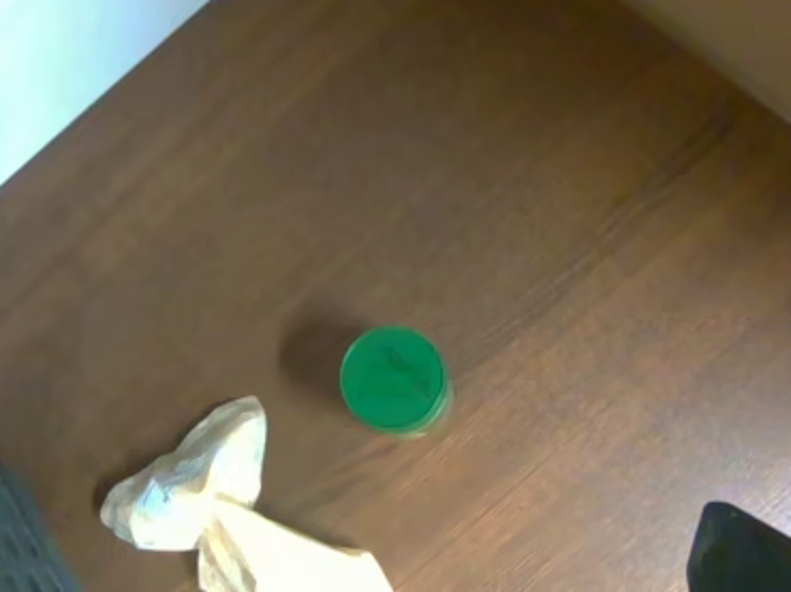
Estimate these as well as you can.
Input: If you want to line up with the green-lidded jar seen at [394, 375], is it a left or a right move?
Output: Right
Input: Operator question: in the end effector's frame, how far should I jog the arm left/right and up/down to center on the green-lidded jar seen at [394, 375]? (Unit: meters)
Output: Right 0.033 m, down 0.161 m
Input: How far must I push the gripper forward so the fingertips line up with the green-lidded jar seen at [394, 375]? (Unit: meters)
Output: 0.302 m
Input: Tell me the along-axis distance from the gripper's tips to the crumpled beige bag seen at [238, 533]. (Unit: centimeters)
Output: 27.0 cm
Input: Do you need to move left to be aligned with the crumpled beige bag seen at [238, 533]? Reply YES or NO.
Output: YES
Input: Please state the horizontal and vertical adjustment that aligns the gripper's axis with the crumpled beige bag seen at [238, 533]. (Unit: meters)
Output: Left 0.066 m, down 0.261 m
